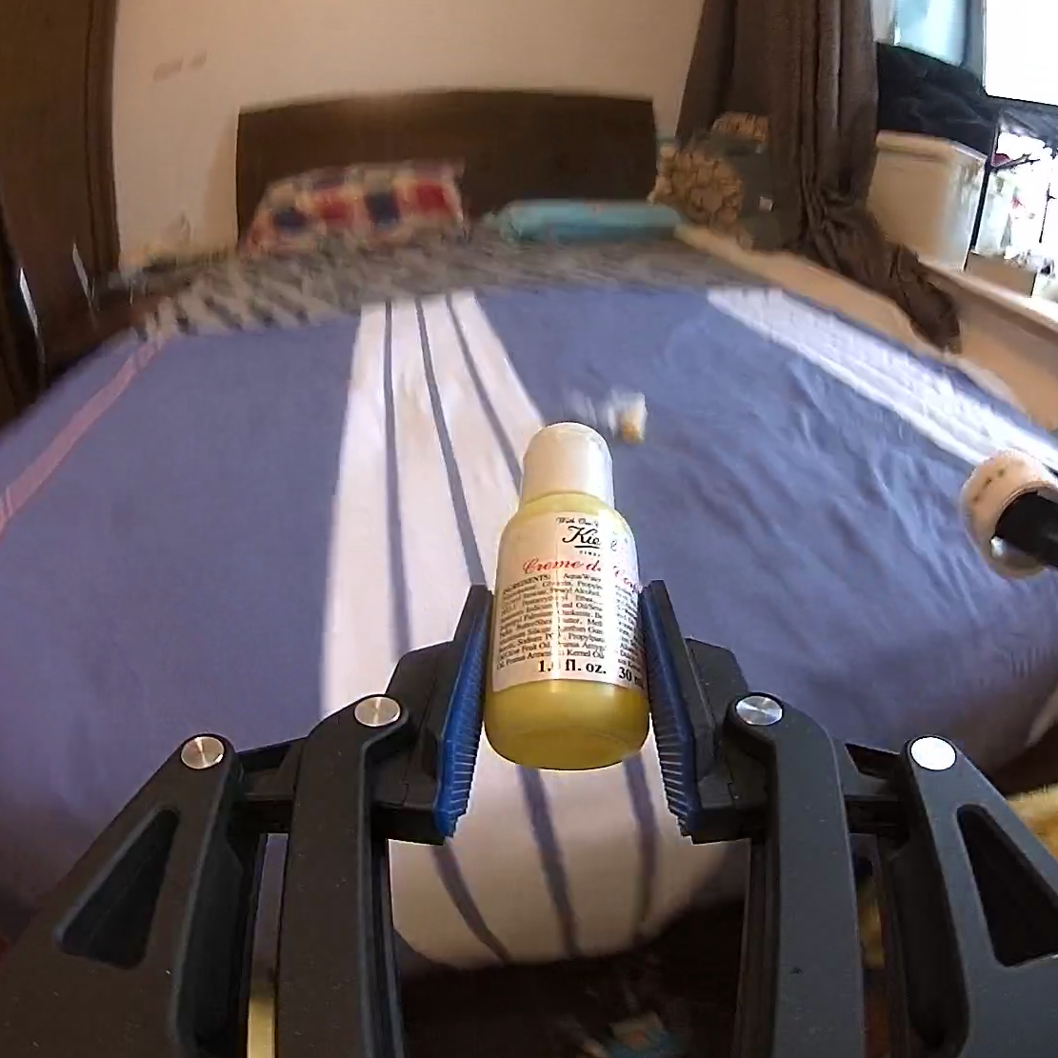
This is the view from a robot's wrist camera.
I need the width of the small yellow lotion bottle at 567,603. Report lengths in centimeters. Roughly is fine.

3 centimeters

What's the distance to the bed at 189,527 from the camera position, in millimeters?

408 millimeters

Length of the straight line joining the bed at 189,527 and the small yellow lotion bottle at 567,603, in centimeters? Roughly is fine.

44 centimeters

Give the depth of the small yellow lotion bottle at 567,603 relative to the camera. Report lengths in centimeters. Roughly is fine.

10 centimeters

